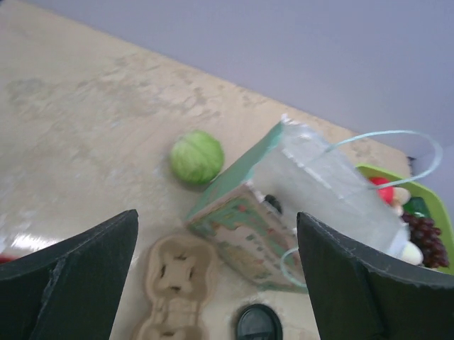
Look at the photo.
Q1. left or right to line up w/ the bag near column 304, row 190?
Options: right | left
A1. right

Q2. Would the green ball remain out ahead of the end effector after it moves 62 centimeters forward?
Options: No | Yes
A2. No

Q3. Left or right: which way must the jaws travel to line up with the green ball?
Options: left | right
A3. left

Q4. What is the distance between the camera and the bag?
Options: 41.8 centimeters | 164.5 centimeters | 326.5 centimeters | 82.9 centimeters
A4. 41.8 centimeters

